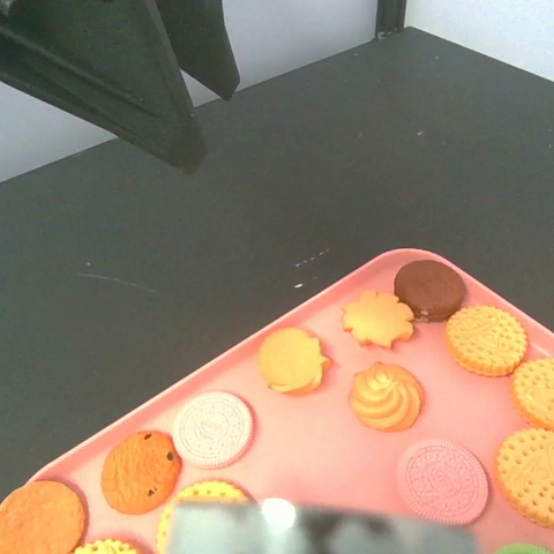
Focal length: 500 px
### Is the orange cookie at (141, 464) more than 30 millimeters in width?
yes

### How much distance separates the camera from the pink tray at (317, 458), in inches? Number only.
10.4

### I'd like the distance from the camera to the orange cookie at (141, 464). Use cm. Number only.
26.1

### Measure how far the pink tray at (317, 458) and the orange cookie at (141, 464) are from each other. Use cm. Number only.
9.3

